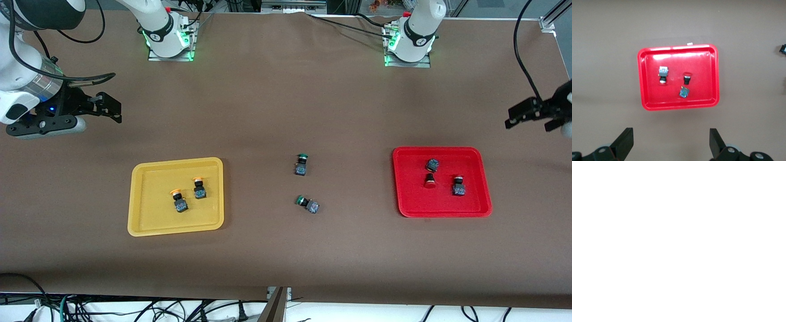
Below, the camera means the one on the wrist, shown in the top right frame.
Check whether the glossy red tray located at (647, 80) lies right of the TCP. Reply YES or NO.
NO

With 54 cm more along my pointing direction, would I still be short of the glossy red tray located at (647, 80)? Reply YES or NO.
NO

